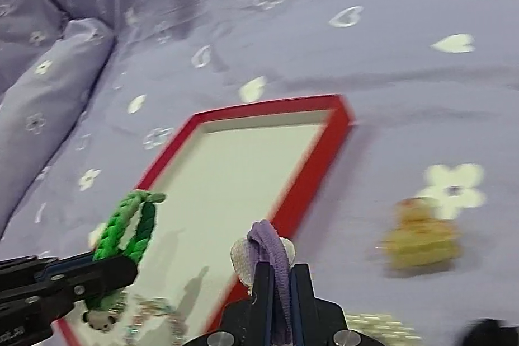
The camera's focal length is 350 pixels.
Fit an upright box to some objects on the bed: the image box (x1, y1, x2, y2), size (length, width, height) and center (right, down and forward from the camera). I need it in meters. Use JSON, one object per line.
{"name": "yellow hair claw clip", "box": [381, 198, 461, 269], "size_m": [0.040, 0.034, 0.022], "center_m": [0.090, 0.035, 0.174]}

